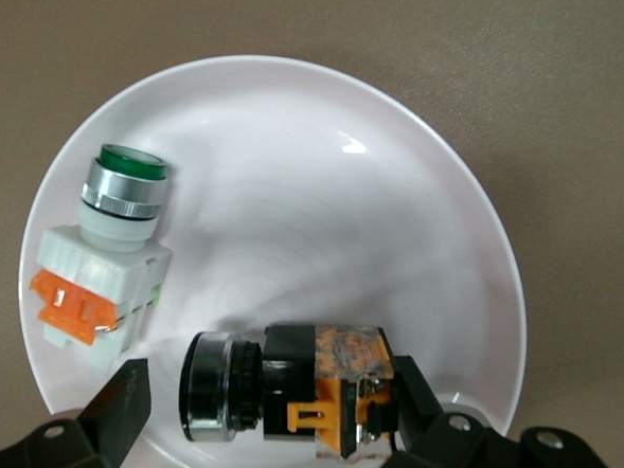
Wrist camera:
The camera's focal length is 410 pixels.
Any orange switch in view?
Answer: Yep
